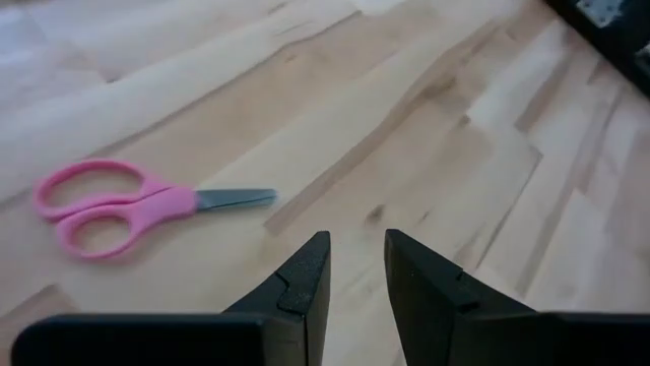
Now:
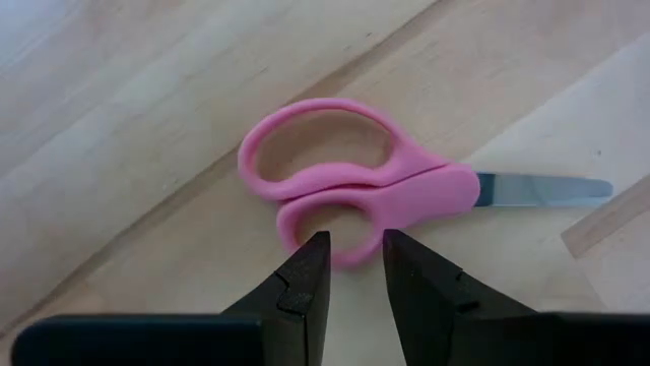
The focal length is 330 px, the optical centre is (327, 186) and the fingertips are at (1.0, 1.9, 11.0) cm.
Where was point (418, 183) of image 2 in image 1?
[157, 197]
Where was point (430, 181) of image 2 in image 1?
[164, 195]
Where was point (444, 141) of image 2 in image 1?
[178, 178]
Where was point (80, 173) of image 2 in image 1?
out of view
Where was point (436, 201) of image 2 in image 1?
[169, 206]
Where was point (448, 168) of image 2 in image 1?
[175, 188]
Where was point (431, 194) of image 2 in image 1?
[165, 202]
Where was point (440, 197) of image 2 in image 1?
[172, 204]
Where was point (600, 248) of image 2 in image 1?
[290, 228]
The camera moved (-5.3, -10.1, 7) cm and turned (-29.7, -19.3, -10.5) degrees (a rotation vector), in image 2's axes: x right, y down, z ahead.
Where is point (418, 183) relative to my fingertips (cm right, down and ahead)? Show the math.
Same point in image 1: (157, 197)
Lens distortion: small
Corrected for the turn = (157, 197) rotated by (29.7, 19.3, 10.5) degrees = (286, -3)
Shift in y = -3 - 183 = -186 px
Pixels from centre = -3 - 186 = -189 px
Depth = (focal length * move down - pixels from centre * move ahead) / shift = (330 * (-10.1) - (-189) * 7) / (-186) = (-3333 - (-1323)) / (-186) = -2010 / (-186) = 10.8 cm
Right of the camera = (x - centre x) * depth / focal length = (418 - 327) * 10.8 / 330 = 3.0 cm
Down from the camera = (y - centre y) * depth / focal length = (183 - 186) * 10.8 / 330 = -0.1 cm
Offset = (right, down, depth) - fingertips = (3.0, -0.1, 10.8) - (1.0, 1.9, 11.0) = (2.0, -2.0, -0.2) cm
If I closed now, would that point be between the fingertips? no
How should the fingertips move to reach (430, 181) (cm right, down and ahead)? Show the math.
Same point in image 1: (164, 195)
Lens distortion: small
Corrected for the turn = (164, 195) rotated by (29.7, 19.3, 10.5) degrees = (292, -5)
Shift in y = -5 - 181 = -186 px
Pixels from centre = -5 - 186 = -191 px
Depth = (focal length * move down - pixels from centre * move ahead) / shift = (330 * (-10.1) - (-191) * 7) / (-186) = (-3333 - (-1337)) / (-186) = -1996 / (-186) = 10.7 cm
Right of the camera = (x - centre x) * depth / focal length = (430 - 327) * 10.7 / 330 = 3.3 cm
Down from the camera = (y - centre y) * depth / focal length = (181 - 186) * 10.7 / 330 = -0.2 cm
Offset = (right, down, depth) - fingertips = (3.3, -0.2, 10.7) - (1.0, 1.9, 11.0) = (2.3, -2.1, -0.3) cm
If I closed now, would that point be between the fingertips? no
